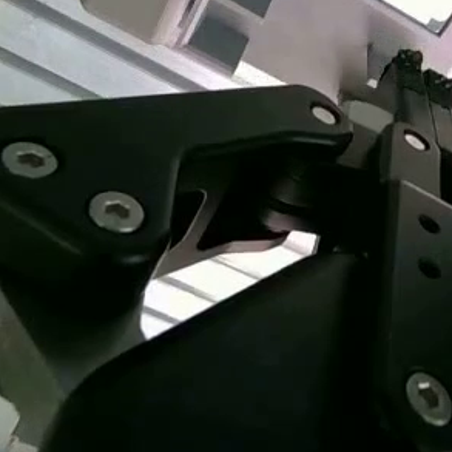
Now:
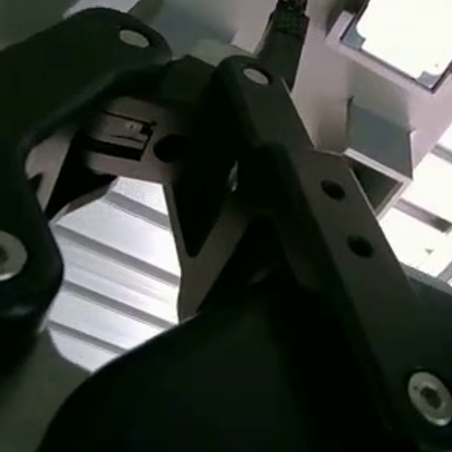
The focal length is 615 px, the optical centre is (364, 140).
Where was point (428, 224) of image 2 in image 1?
hidden
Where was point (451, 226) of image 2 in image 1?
out of view
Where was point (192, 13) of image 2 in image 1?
out of view
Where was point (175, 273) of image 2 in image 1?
hidden
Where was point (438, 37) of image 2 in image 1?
out of view
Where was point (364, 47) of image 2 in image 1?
out of view
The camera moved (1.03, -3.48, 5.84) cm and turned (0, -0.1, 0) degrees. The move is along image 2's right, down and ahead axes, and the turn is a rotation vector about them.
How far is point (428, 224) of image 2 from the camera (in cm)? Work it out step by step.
Same point in image 1: hidden, so can't triangulate
Estimated depth ≈ 34.0 cm
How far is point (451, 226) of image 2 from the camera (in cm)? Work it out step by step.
Same point in image 1: out of view, so can't triangulate
Estimated depth ≈ 34.1 cm
